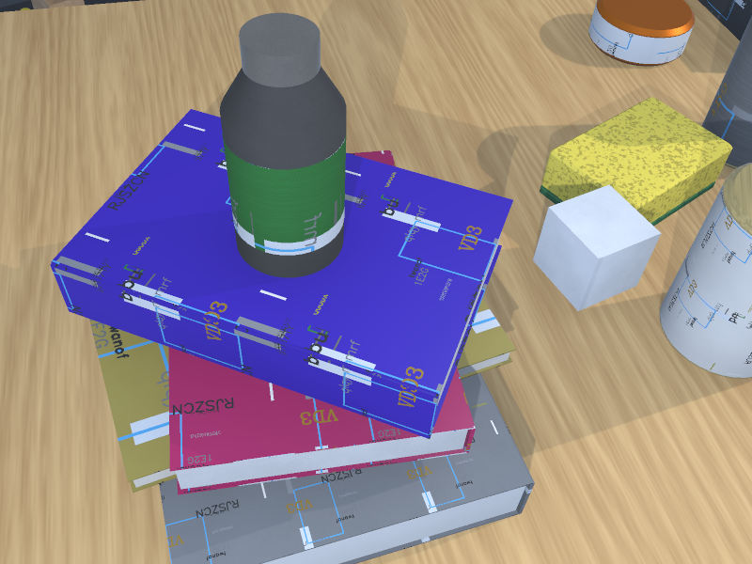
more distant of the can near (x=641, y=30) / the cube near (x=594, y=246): the can
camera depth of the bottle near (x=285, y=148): 29 centimetres
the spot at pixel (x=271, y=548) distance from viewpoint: 34 centimetres
